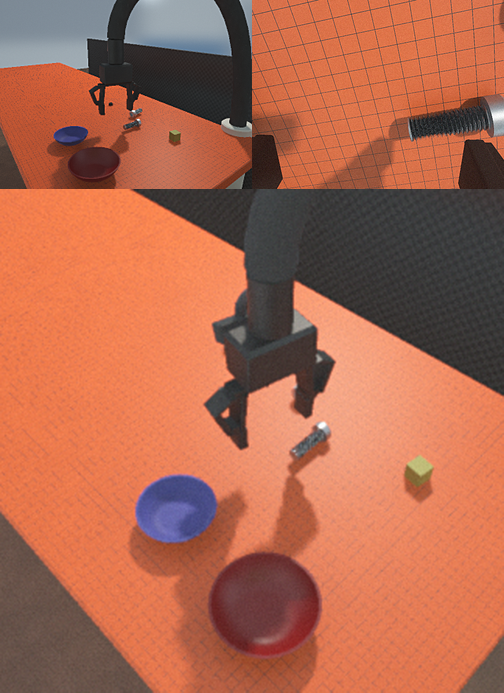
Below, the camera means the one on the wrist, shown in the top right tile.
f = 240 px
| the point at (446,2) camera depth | 12.8 centimeters |
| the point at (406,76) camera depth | 14.8 centimeters |
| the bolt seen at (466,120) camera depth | 14.0 centimeters |
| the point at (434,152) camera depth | 17.2 centimeters |
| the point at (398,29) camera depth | 13.6 centimeters |
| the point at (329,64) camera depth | 14.9 centimeters |
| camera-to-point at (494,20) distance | 13.0 centimeters |
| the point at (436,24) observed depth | 13.3 centimeters |
